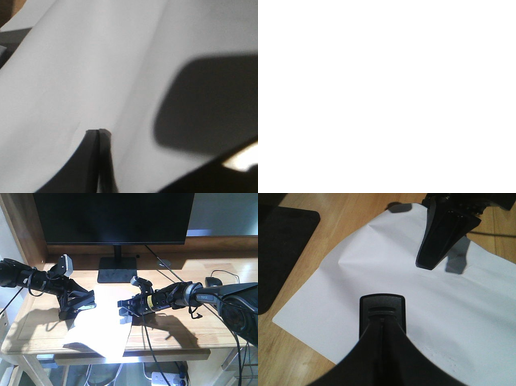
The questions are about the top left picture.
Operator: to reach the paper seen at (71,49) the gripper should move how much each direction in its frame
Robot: 2.3 centimetres to the left / 3.5 centimetres up / 6.3 centimetres forward
